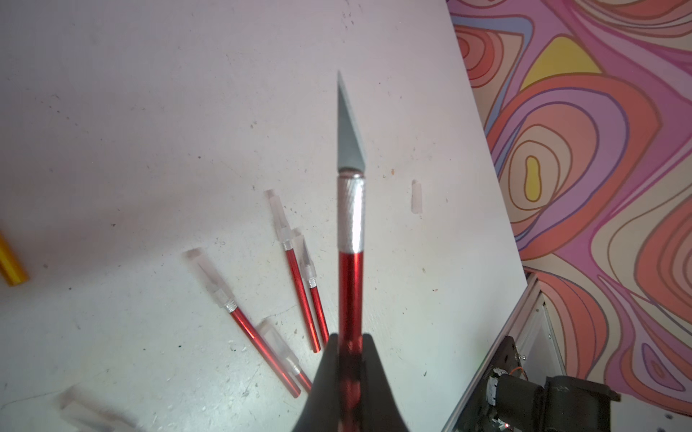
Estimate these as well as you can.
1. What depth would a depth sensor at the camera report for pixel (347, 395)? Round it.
3 in
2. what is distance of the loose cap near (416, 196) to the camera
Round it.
14 in
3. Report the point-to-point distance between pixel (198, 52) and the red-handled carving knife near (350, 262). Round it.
9 in
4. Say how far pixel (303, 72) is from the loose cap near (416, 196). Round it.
8 in
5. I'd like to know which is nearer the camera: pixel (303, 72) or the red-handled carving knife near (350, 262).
The red-handled carving knife near (350, 262)
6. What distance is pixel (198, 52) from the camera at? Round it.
8 in
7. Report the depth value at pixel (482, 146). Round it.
20 in
